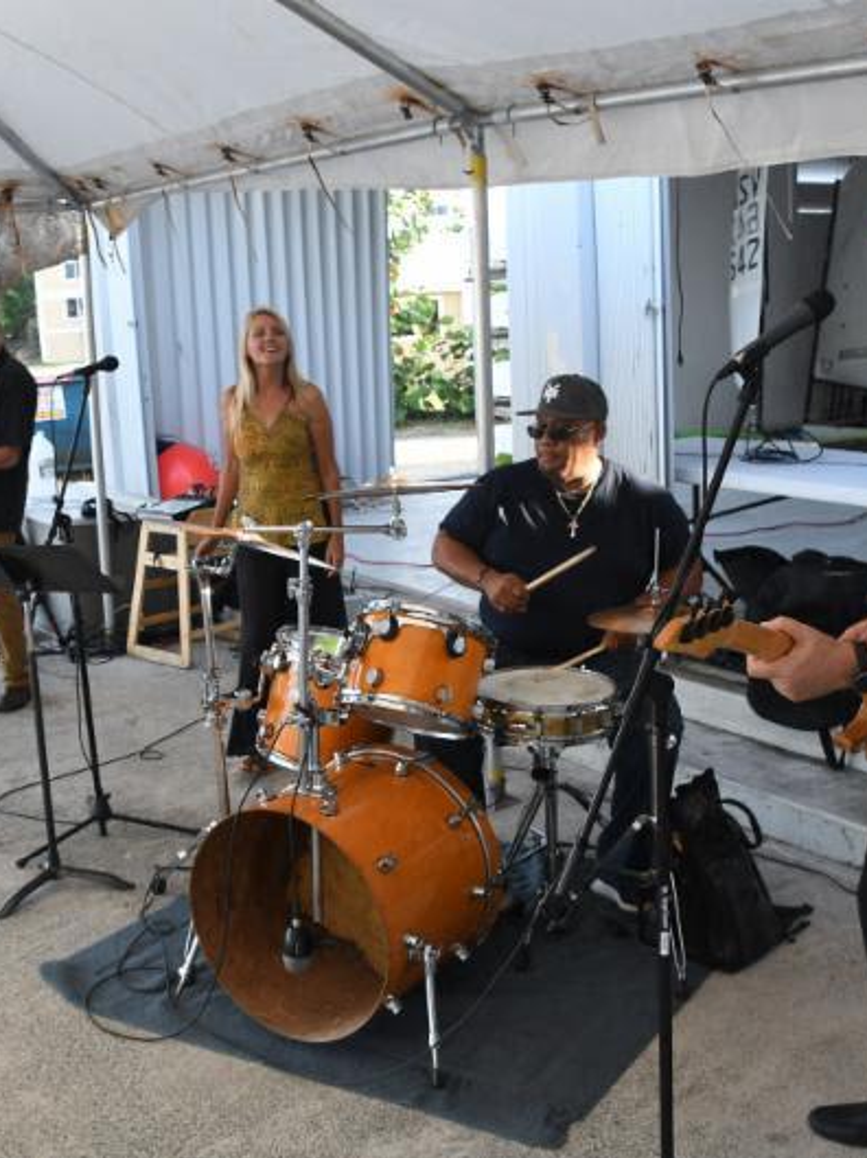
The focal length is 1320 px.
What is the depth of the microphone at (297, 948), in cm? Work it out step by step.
Edges: (302, 918), (292, 974)
Real size across the line of sight ≈ 14.6 cm
Apparent size = √((302 - 292)² + (974 - 918)²) = 57 px
Distance = focal length · real size / apparent size = 1320 · 14.6 / 57 = 338.1 cm
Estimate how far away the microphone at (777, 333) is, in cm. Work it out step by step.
Edges: (718, 381), (830, 292)
Real size across the line of sight ≈ 22.3 cm
Apparent size = √((830 - 718)² + (381 - 292)²) = 143 px
Distance = focal length · real size / apparent size = 1320 · 22.3 / 143 = 205.8 cm
